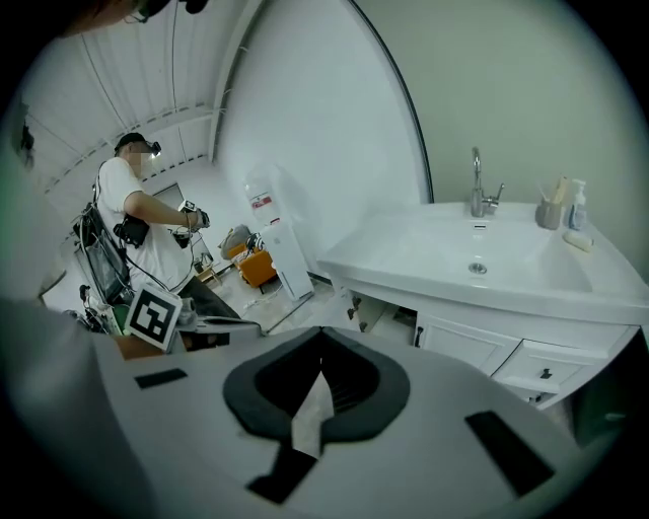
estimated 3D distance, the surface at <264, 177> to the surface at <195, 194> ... 305.0 cm.
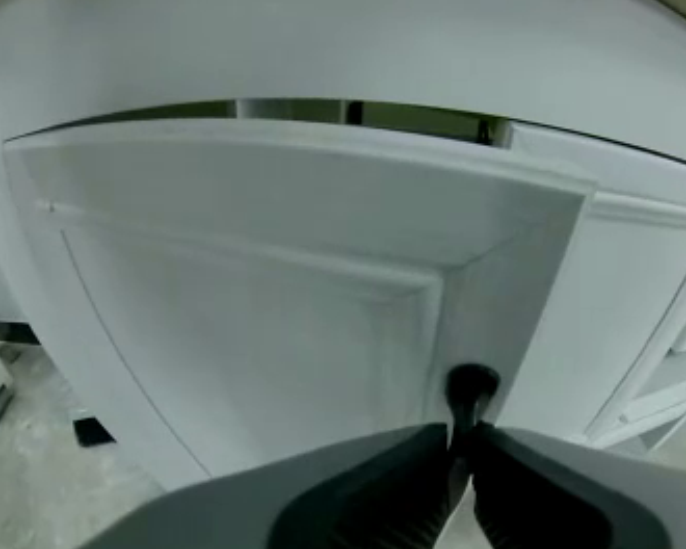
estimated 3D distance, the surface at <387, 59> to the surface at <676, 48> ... 17.4 cm.
